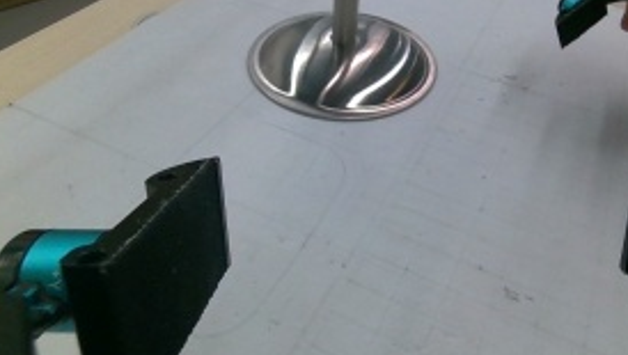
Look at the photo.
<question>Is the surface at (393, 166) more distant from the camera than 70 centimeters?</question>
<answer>no</answer>
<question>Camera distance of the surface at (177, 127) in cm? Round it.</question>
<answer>34</answer>
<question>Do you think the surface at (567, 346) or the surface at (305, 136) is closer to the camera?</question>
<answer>surface at (567, 346)</answer>
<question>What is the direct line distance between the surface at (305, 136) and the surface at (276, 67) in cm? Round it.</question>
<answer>8</answer>
